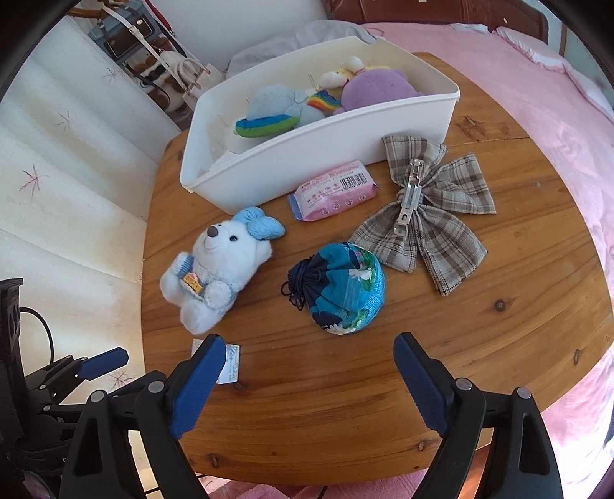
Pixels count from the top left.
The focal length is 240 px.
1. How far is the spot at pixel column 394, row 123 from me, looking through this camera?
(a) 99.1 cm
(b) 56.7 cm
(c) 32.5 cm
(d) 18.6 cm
(d) 18.6 cm
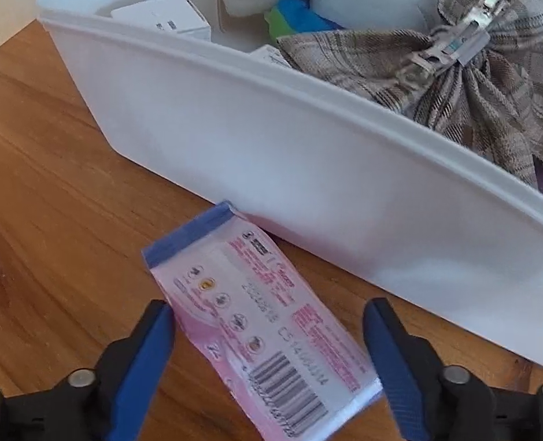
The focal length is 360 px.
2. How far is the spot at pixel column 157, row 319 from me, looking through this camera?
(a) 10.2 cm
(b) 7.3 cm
(a) 10.2 cm
